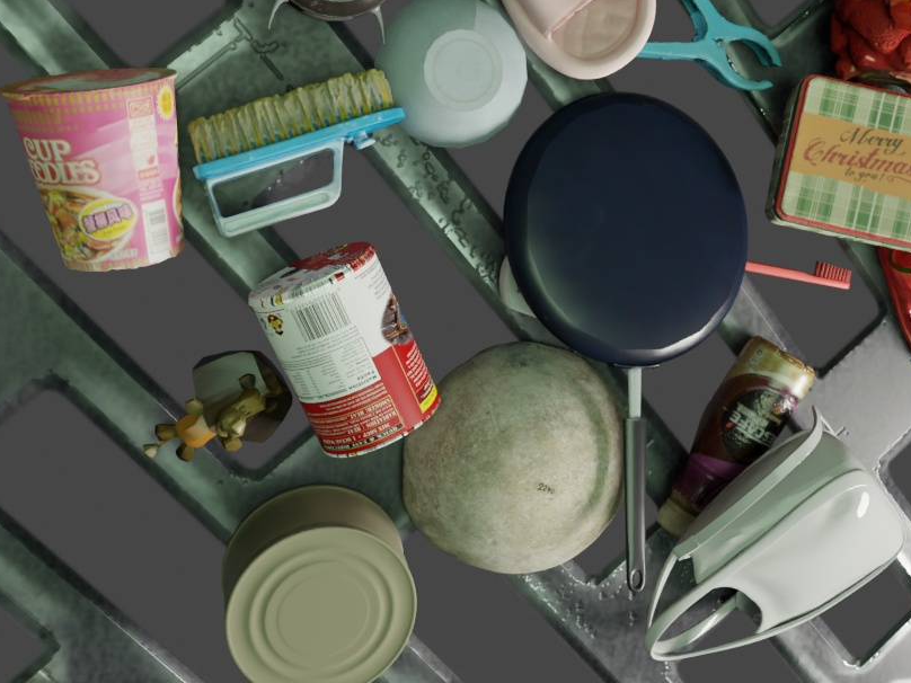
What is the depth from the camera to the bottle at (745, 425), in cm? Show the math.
Edge pixels: (787, 352), (670, 533)
Actual size across the line of sight ≈ 16.9 cm
Size in pixels = √((787 - 670)² + (533 - 352)²) = 216 px
Focal length ≈ 1030 px
Depth = focal length · actual size / size in pixels = 1030 · 16.9 / 216 = 80.6 cm
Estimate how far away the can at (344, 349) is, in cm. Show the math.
Edge pixels: (304, 258), (389, 445)
Actual size across the line of sight ≈ 13.5 cm
Size in pixels = √((389 - 304)² + (445 - 258)²) = 205 px
Depth = focal length · actual size / size in pixels = 1030 · 13.5 / 205 = 67.8 cm
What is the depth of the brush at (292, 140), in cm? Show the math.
Edge pixels: (195, 176), (404, 112)
Actual size across the line of sight ≈ 14.1 cm
Size in pixels = √((404 - 195)² + (176 - 112)²) = 219 px
Depth = focal length · actual size / size in pixels = 1030 · 14.1 / 219 = 66.3 cm
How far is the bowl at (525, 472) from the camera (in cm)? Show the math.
Edge pixels: (512, 341), (512, 574)
Actual size across the line of sight ≈ 16.9 cm
Size in pixels = 574 - 341 = 233 px
Depth = focal length · actual size / size in pixels = 1030 · 16.9 / 233 = 74.7 cm
